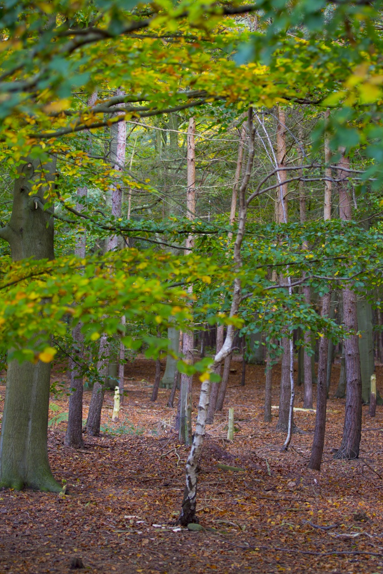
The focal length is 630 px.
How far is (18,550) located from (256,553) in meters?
2.58

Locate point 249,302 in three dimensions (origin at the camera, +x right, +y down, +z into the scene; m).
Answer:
(0.84, 0.22, 9.14)

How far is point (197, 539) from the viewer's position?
7453 mm

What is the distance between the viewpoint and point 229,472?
11988 millimetres

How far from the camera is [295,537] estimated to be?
26.0 feet

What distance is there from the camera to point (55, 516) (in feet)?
26.4

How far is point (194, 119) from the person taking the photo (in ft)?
46.8

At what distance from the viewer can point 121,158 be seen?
1546 centimetres

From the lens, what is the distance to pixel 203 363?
362 centimetres

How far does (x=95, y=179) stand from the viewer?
27.2 feet

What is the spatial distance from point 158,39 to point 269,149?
1092cm

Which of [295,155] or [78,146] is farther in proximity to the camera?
[295,155]

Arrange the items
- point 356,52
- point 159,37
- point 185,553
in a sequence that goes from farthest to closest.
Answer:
point 185,553, point 159,37, point 356,52

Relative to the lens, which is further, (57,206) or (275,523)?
(57,206)

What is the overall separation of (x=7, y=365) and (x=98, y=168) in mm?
3199

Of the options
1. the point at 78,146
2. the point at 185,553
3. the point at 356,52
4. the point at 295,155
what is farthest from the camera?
the point at 295,155

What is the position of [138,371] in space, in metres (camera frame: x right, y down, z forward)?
(-2.78, 4.50, 33.52)

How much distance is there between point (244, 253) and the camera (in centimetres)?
834

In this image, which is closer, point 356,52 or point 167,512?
point 356,52

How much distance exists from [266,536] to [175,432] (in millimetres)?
8018

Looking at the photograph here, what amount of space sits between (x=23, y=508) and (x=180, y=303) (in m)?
5.40

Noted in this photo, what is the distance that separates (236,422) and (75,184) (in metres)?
12.4

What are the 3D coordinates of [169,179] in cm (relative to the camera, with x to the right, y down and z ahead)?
(-72, -356, 2081)
